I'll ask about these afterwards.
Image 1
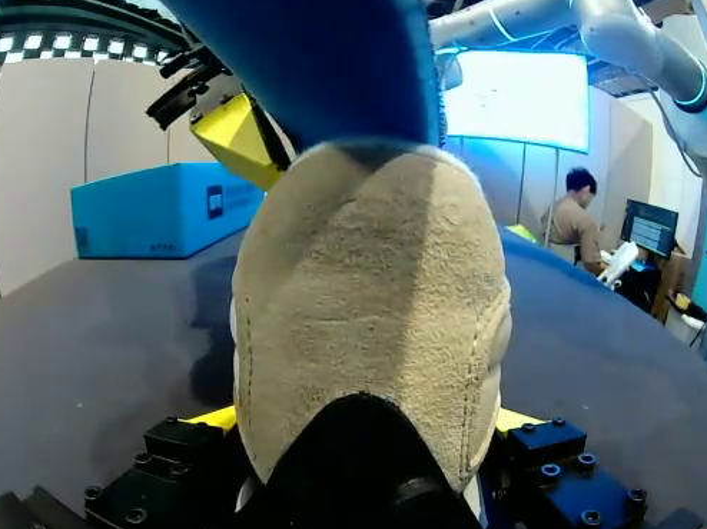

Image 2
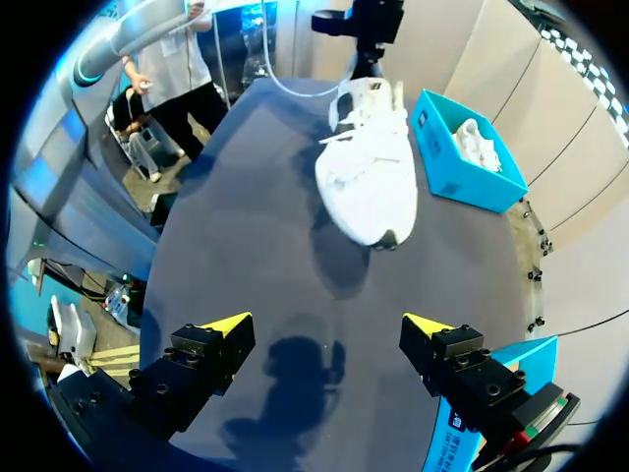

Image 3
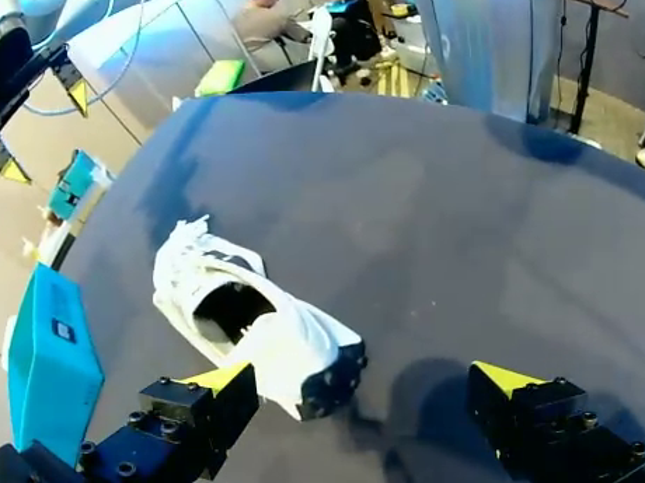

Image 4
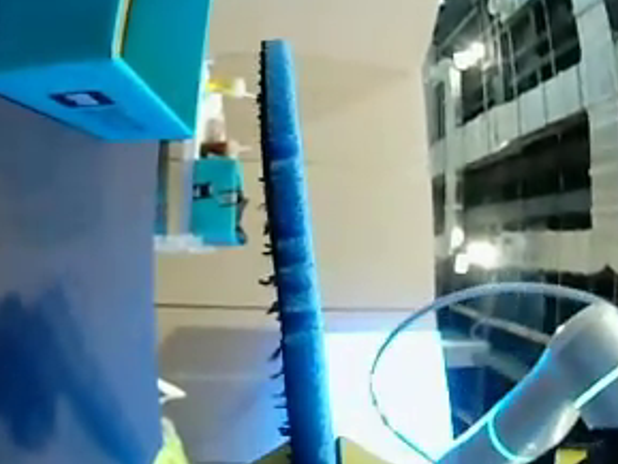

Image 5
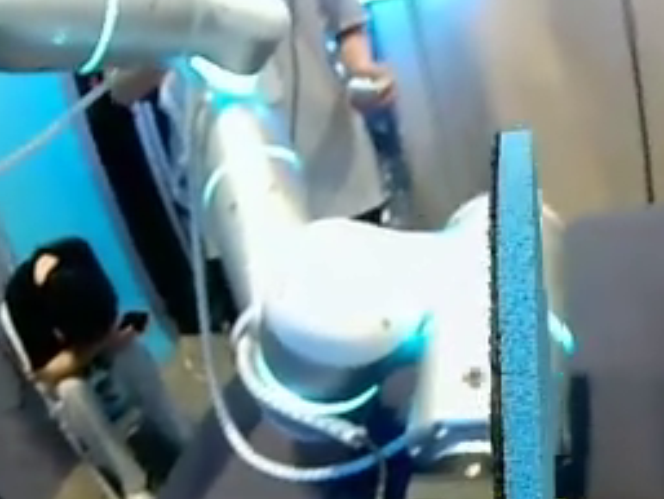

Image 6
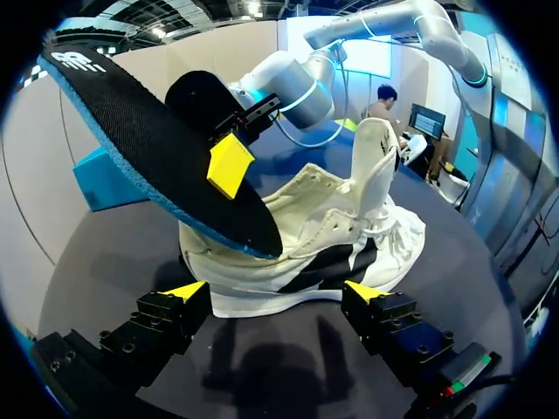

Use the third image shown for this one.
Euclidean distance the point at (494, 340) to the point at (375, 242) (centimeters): 15
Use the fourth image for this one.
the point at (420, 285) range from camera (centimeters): 241
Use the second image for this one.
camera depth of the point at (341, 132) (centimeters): 21
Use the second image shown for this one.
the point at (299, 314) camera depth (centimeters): 34
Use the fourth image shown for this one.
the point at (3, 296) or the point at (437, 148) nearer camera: point at (3, 296)
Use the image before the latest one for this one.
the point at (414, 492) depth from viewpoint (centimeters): 25
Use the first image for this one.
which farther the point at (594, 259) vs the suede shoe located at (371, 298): point at (594, 259)
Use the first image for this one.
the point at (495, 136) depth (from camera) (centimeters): 162
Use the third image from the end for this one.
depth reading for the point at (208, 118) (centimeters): 182
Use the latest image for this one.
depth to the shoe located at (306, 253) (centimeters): 12
